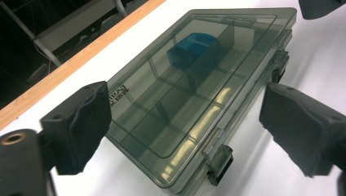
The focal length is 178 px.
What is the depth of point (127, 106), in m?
0.223
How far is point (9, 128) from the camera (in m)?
0.260
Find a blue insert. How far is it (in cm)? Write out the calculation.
Location: (191, 49)
Opposite edges: (172, 64), (205, 34)
Span in the image = sqrt((205 - 172)**2 + (64 - 34)**2) = 45 px
Physical span ~ 6.2 cm
Distance = focal length * physical span / span in the image = 178 * 6.2 / 45 = 24.5 cm
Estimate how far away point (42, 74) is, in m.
1.641
